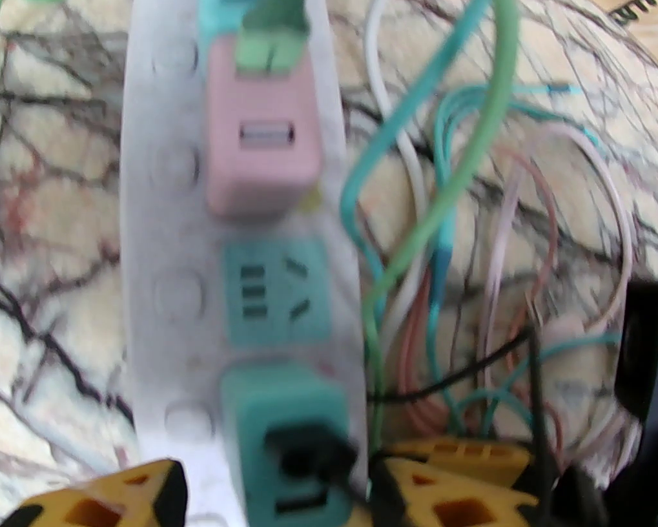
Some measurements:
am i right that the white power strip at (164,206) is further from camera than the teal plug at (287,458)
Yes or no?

yes

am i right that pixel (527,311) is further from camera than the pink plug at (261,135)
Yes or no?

yes

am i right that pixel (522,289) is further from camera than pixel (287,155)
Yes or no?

yes

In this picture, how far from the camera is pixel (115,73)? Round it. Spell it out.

six inches

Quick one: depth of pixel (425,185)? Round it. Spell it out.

seven inches

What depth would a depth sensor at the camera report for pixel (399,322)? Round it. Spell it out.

seven inches

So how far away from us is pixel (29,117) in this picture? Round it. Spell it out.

six inches

